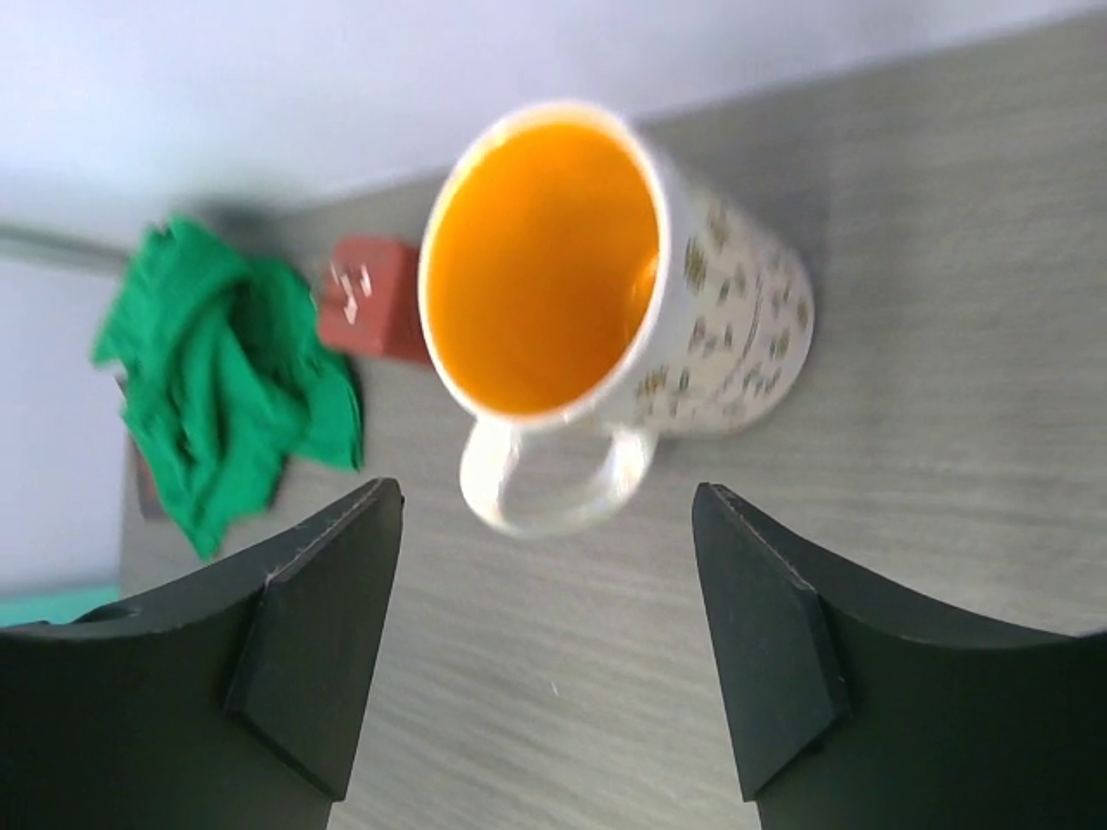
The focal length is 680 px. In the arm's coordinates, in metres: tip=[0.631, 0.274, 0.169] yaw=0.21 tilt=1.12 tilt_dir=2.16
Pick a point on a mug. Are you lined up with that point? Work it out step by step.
Mug: at (601, 294)
Where the gripper would land if lowered vertically: (774, 495)
Error right in the picture ≈ -0.051 m
Error up in the picture ≈ 0.078 m
Picture right, in the arm's axes = (cos(yaw), sin(yaw)) = (cos(0.21), sin(0.21)) = (0.978, 0.208)
Picture up, in the arm's axes = (-sin(yaw), cos(yaw)) = (-0.208, 0.978)
Move = error right × picture right + error up × picture up = -0.051 × (0.978, 0.208) + 0.078 × (-0.208, 0.978) = (-0.066, 0.066) m
Goal = tip + move = (0.631, 0.274) + (-0.066, 0.066) = (0.565, 0.340) m
Length of the move = √((-0.066)² + 0.066²) = 0.093 m
Lined up (within 0.02 m)? 0.093 ≥ 0.02, so no
